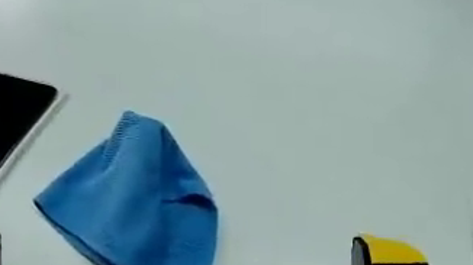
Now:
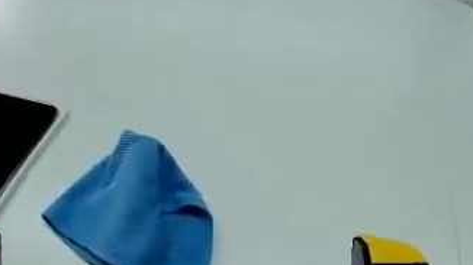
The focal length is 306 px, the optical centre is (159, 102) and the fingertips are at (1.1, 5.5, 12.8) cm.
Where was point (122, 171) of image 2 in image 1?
[121, 155]
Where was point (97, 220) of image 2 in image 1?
[94, 208]
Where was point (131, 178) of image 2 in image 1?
[131, 163]
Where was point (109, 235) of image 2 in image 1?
[106, 225]
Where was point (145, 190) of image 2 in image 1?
[145, 177]
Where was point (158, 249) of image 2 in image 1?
[158, 242]
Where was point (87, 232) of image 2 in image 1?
[82, 221]
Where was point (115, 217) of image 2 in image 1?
[113, 206]
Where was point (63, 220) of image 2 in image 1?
[56, 207]
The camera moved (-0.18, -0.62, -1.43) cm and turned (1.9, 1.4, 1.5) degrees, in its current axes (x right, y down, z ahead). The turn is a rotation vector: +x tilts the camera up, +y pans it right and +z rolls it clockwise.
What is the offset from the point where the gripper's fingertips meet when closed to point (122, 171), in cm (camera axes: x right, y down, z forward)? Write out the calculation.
In image 1: (121, 155)
Lens distortion: small
Corrected for the turn = (121, 155) rotated by (-1.9, -1.4, -1.5) degrees = (115, 167)
Parallax in x = 115 - 122 = -7 px, too small to triangulate
Depth ≈ 19.8 cm
Right of the camera = (x - centre x) × depth / focal length = (122 - 159) × 19.8 / 306 = -2.4 cm
Down from the camera = (y - centre y) × depth / focal length = (171 - 102) × 19.8 / 306 = 4.5 cm
Offset = (right, down, depth) - fingertips = (-2.4, 4.5, 19.8) - (1.1, 5.5, 12.8) = (-3.5, -1.0, 7.0) cm
Would the fingertips close on that exact spot? no
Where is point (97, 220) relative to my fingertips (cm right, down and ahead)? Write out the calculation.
In image 1: (94, 208)
Lens distortion: small
Corrected for the turn = (94, 208) rotated by (-1.9, -1.4, -1.5) degrees = (88, 222)
Parallax in x = 88 - 97 = -9 px, too small to triangulate
Depth ≈ 17.9 cm
Right of the camera ≈ -3.8 cm
Down from the camera ≈ 7.4 cm
Offset = (right, down, depth) - fingertips = (-3.8, 7.4, 17.9) - (1.1, 5.5, 12.8) = (-4.9, 1.9, 5.1) cm
Would the fingertips close on that exact spot? no
